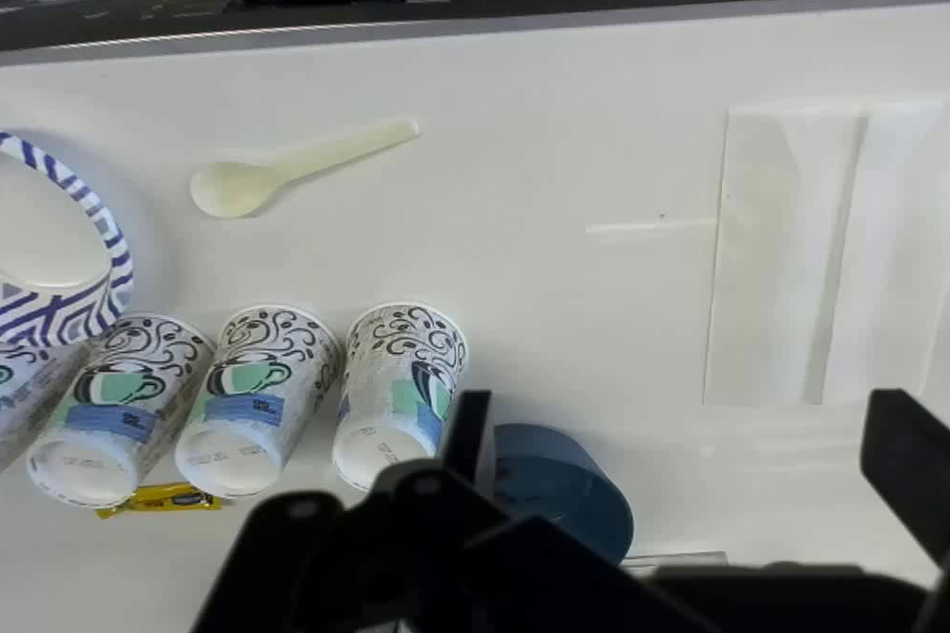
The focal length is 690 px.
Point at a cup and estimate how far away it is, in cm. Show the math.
Location: (276, 365)
Edge pixels: (199, 488), (304, 311)
Apparent size = sqrt((304 - 199)**2 + (488 - 311)**2) = 206 px
Real size ~ 13.5 cm
Distance from the camera = focal length * real size / apparent size = 690 * 13.5 / 206 = 45.2 cm
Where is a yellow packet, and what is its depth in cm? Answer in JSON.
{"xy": [158, 498], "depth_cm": 59.5}
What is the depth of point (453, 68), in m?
0.404
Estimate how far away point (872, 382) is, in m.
0.558
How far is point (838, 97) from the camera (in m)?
0.422
